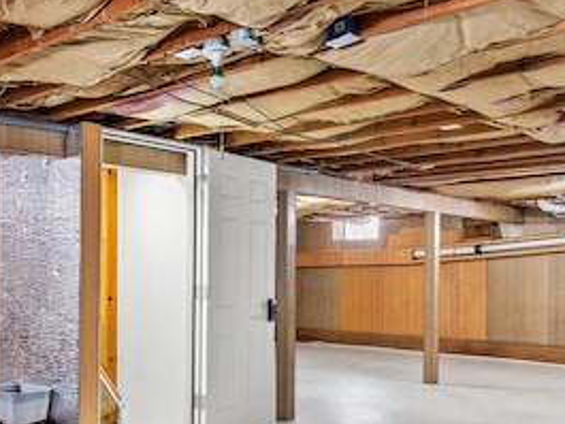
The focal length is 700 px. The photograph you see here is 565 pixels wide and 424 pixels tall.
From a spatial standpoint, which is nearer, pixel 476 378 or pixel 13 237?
pixel 13 237

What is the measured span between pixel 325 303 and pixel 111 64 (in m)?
9.65

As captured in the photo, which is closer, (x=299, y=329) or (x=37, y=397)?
(x=37, y=397)

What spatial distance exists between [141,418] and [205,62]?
2951mm

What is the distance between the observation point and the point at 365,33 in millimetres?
2796

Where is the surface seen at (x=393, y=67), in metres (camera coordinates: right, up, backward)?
(0.47, 0.62, -3.14)

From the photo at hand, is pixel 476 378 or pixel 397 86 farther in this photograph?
pixel 476 378

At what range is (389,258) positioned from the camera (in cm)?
1155

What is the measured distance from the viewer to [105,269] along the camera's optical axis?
18.5 ft

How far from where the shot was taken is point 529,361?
10077 millimetres

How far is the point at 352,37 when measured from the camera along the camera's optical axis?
9.10 feet

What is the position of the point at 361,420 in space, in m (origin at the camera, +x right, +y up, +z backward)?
(0.66, -1.78, -5.92)

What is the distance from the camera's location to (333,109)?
413cm

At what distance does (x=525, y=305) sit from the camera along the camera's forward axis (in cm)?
1025

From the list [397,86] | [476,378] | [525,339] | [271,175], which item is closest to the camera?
[397,86]

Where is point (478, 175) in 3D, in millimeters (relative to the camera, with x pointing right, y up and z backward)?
(1893, 332, -7119)

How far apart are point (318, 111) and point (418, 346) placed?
25.3 ft

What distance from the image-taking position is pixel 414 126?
190 inches

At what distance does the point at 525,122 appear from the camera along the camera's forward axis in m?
4.41

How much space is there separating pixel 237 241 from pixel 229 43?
2.47 meters

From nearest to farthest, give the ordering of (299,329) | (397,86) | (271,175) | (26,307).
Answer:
(397,86) < (26,307) < (271,175) < (299,329)

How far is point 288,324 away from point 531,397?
2892 mm

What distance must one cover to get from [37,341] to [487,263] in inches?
310
